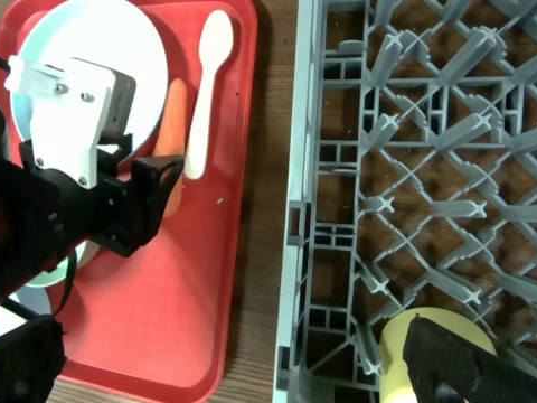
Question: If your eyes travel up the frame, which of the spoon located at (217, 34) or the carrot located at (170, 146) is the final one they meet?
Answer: the spoon

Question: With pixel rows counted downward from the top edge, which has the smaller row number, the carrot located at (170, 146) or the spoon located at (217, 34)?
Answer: the spoon

